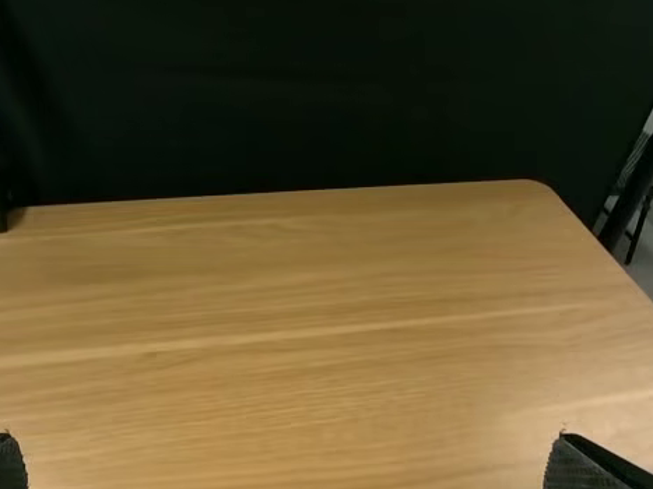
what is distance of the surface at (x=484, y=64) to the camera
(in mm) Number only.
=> 733
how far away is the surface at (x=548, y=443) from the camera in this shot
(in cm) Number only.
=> 43.8
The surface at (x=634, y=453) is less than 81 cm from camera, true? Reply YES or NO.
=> YES
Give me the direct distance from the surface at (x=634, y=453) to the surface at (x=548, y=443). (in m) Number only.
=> 0.066
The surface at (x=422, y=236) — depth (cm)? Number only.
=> 63.0
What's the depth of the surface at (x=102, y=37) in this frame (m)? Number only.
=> 0.639
